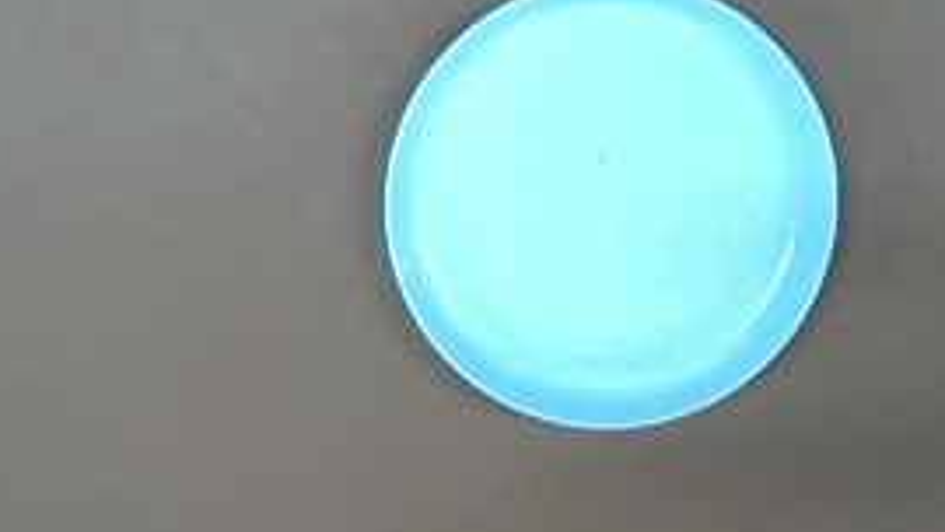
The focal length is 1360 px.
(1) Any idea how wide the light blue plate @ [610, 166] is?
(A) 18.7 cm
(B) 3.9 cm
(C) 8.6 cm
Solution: A
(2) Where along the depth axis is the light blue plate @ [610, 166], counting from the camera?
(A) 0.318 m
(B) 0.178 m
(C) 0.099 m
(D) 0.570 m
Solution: D
